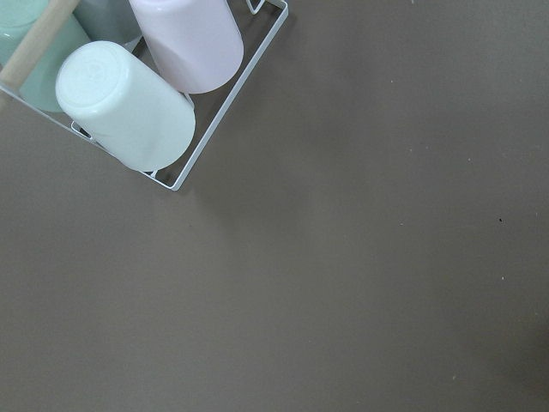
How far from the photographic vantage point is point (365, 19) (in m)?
0.414

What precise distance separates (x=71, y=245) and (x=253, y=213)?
19.0 cm

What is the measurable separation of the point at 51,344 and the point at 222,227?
20.6 cm

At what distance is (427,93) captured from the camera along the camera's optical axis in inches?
15.65

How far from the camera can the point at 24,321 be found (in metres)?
0.402

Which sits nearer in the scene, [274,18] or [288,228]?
[288,228]

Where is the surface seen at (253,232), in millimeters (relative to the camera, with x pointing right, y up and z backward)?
(-21, -24, -394)

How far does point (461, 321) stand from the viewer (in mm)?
366

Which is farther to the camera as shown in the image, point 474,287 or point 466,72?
point 466,72

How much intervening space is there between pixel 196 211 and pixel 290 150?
0.112 meters

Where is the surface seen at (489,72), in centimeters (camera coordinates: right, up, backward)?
(21.3, 13.5, -39.5)

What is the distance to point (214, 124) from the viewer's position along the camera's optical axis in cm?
41.2

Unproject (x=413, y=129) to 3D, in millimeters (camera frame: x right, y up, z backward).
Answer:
(136, 78, -394)

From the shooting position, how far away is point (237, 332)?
382mm

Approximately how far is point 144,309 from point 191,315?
1.89 inches

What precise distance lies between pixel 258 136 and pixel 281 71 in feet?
0.238

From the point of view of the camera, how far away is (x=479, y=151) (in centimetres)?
38.5

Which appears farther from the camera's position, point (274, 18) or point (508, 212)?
point (274, 18)

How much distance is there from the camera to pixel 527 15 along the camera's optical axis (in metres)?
0.400

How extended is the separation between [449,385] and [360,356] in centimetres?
8.2

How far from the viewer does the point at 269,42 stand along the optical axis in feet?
1.376
